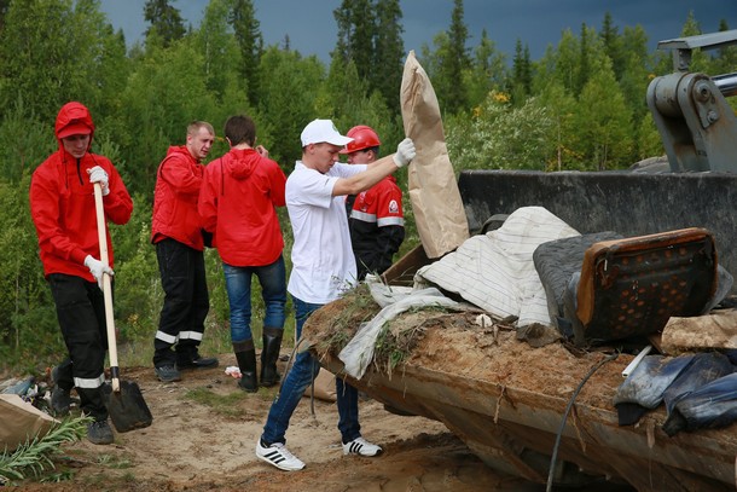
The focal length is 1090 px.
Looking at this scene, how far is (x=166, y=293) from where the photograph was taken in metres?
8.26

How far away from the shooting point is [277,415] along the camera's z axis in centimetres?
607

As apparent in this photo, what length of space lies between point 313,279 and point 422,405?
58.8 inches

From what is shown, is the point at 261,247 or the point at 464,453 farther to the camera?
the point at 261,247

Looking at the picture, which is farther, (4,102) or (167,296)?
(4,102)

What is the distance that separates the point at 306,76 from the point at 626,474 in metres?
22.8

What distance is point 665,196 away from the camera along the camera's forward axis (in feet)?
16.4

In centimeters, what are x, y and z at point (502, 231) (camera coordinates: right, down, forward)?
(63, -7, 517)

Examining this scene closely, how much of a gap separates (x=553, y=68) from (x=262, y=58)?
8.04 meters

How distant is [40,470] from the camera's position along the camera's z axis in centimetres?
580

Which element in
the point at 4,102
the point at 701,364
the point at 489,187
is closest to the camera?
the point at 701,364

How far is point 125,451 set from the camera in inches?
260

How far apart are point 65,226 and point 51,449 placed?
1.42 meters

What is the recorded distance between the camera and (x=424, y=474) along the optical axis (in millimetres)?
5598

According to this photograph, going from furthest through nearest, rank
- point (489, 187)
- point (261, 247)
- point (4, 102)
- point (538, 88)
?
point (538, 88) → point (4, 102) → point (261, 247) → point (489, 187)

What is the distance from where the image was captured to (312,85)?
84.1ft

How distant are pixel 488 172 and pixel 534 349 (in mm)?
2189

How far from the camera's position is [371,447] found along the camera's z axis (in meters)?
6.25

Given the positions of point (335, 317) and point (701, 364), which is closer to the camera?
point (701, 364)

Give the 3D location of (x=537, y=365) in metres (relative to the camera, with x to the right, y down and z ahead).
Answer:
(0.62, 0.44, 4.01)

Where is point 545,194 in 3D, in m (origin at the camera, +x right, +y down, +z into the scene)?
(0.94, -0.28, 5.79)

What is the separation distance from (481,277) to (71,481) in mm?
2563

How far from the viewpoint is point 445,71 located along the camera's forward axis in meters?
29.2
